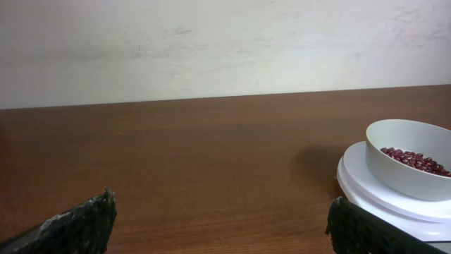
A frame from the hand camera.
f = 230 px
what is distance of the scale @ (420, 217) to the camera
Roughly 24.7 cm.
How far does the hand need to go straight ahead to be even with the white bowl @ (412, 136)?
Roughly 20.8 cm.
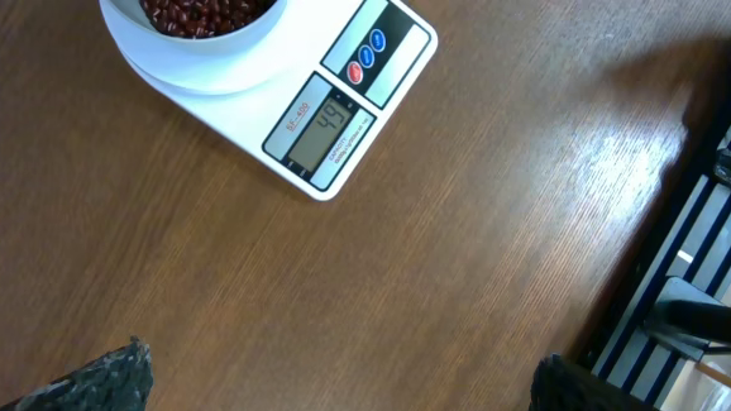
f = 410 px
what is distance of the white bowl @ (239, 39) to the camera
Roughly 23.5 cm.
How far does the hand need to go straight ahead to be even with the scale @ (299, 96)?
Roughly 22.9 cm.
